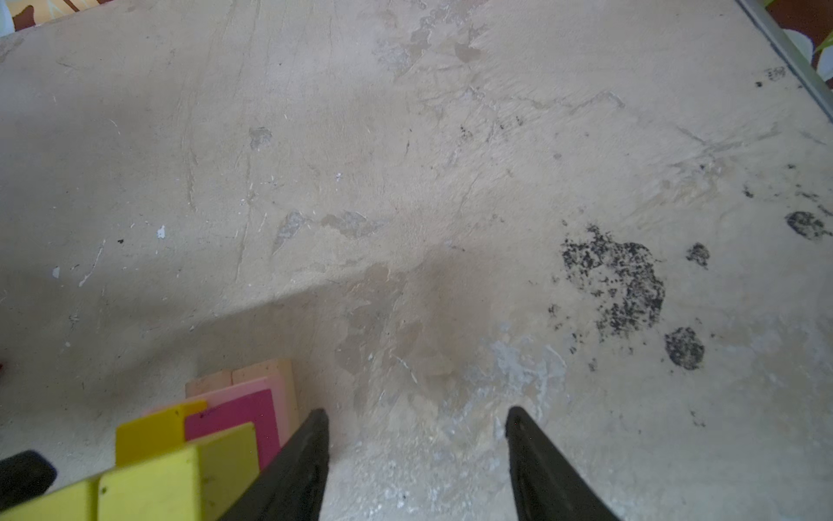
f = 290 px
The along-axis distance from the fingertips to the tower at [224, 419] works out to 0.6 in.
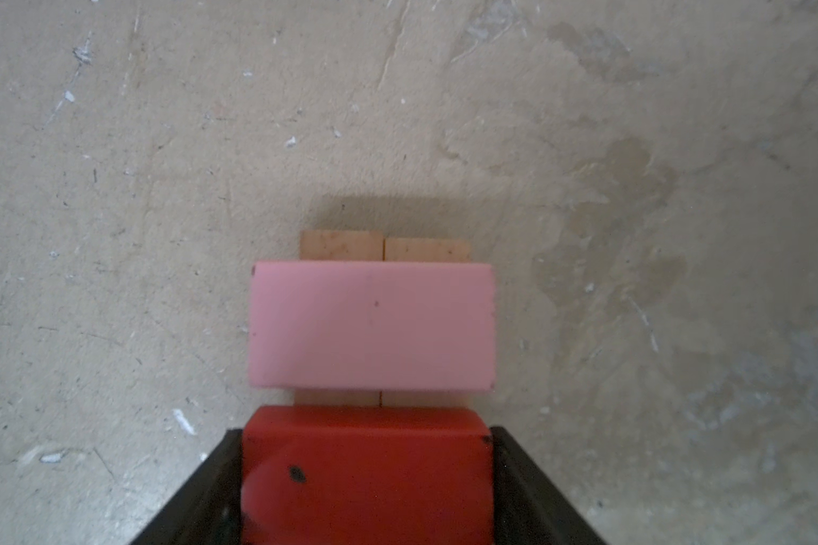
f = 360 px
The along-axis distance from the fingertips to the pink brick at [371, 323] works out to 0.3 in.
